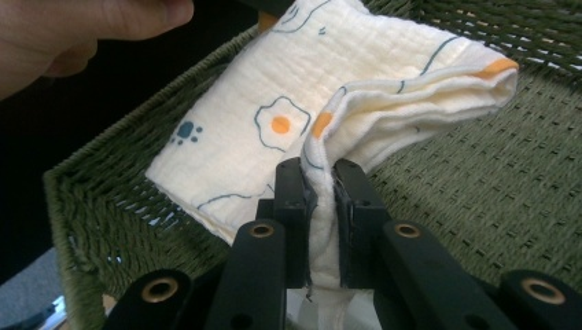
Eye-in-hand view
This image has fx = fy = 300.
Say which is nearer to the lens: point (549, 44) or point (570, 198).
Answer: Point (570, 198)
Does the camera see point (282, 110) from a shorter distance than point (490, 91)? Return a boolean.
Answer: False
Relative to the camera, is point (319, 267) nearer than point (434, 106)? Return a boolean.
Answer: True
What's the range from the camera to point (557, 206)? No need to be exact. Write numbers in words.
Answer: Twenty centimetres
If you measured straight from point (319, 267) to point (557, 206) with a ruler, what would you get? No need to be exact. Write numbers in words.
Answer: Twenty-one centimetres
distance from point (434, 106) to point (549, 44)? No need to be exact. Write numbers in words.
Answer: Twenty-four centimetres
